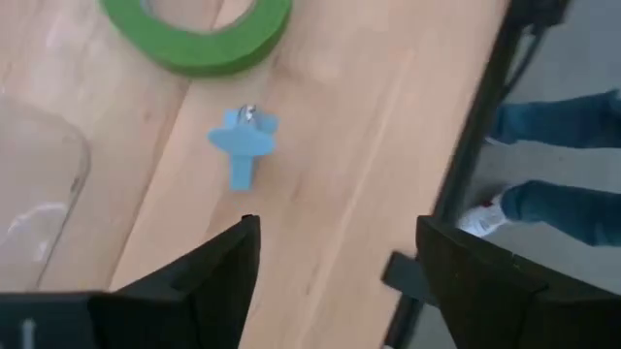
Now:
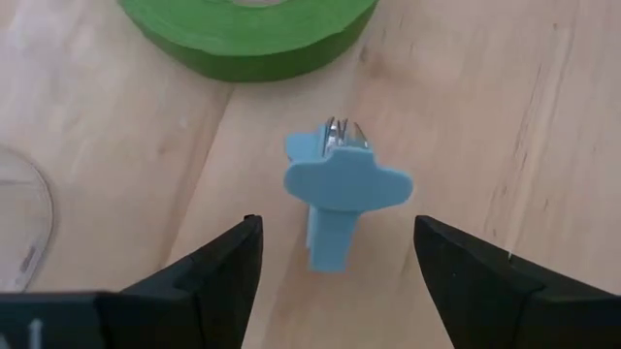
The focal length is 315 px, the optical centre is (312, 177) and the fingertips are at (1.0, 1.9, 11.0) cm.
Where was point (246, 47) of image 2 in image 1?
[195, 60]
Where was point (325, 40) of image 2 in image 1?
[240, 58]
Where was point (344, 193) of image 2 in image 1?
[242, 147]
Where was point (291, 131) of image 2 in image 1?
[228, 108]
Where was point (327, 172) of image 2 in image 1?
[232, 136]
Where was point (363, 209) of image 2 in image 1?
[252, 157]
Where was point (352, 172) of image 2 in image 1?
[244, 136]
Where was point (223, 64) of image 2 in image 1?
[182, 68]
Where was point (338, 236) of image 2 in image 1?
[244, 172]
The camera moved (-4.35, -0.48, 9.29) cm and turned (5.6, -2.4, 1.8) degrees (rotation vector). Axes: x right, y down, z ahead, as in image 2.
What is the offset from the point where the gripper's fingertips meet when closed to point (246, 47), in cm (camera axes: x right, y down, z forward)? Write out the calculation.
In image 1: (195, 60)
Lens distortion: small
Without the rotation = (195, 60) rotated by (-5.6, 2.4, -1.8) degrees = (210, 99)
Parallax in y = 99 - 47 = 52 px
Pixels from centre = 99 - 177 = -78 px
Depth = (focal length * move down - pixels from centre * move ahead) / parallax = (315 * (-0.48) - (-78) * 9.29) / 52 = (-151.2 - (-724.62)) / 52 = 573.42 / 52 = 11.0 cm
Right of the camera = (x - centre x) * depth / focal length = (246 - 312) * 11.0 / 315 = -2.3 cm
Down from the camera = (y - centre y) * depth / focal length = (47 - 177) * 11.0 / 315 = -4.5 cm
From the fingertips = (right, down, depth) - fingertips = (-2.3, -4.5, 11.0) - (1.0, 1.9, 11.0) = (-3.3, -6.4, 0.0) cm
Between the fingers? no
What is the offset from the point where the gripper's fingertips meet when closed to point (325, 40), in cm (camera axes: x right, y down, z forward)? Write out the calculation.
In image 1: (240, 58)
Lens distortion: small
Without the rotation = (240, 58) rotated by (-5.6, 2.4, -1.8) degrees = (253, 95)
Parallax in x = 253 - 325 = -72 px
Pixels from centre = 253 - 312 = -59 px
Depth = (focal length * move right - pixels from centre * move ahead) / parallax = (315 * (-4.35) - (-59) * 9.29) / (-72) = (-1370.25 - (-548.11)) / (-72) = -822.14 / (-72) = 11.4 cm
Right of the camera = (x - centre x) * depth / focal length = (325 - 312) * 11.4 / 315 = 0.5 cm
Down from the camera = (y - centre y) * depth / focal length = (40 - 177) * 11.4 / 315 = -5.0 cm
From the fingertips = (right, down, depth) - fingertips = (0.5, -5.0, 11.4) - (1.0, 1.9, 11.0) = (-0.5, -6.9, 0.4) cm
Between the fingers? no
